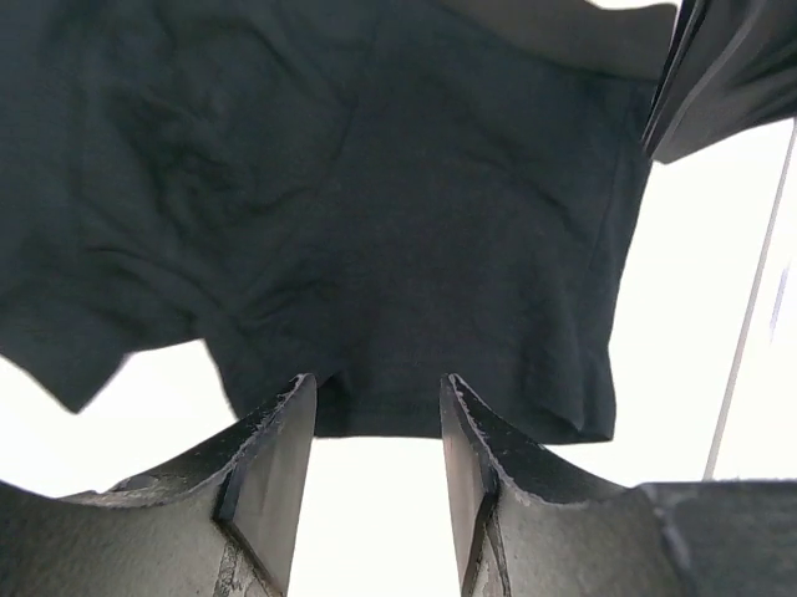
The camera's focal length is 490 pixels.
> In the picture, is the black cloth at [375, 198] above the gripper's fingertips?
Yes
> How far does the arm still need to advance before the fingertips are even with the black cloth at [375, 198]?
84 millimeters
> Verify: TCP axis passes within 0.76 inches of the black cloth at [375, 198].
Yes
